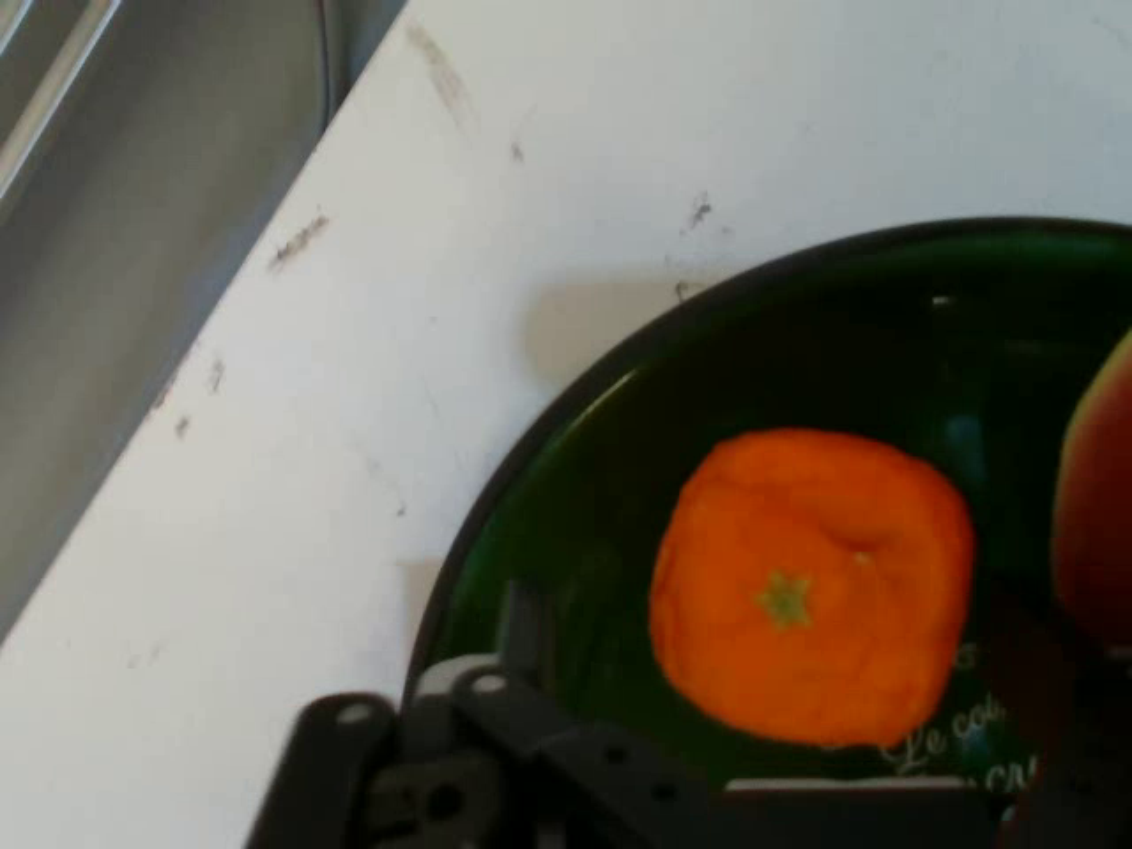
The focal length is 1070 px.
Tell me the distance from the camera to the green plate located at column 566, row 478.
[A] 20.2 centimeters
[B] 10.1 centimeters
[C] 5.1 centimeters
[A] 20.2 centimeters
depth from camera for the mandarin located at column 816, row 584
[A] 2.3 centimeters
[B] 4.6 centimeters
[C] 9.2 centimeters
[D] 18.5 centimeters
[D] 18.5 centimeters
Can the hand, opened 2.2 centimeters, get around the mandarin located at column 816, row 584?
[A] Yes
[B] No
[B] No
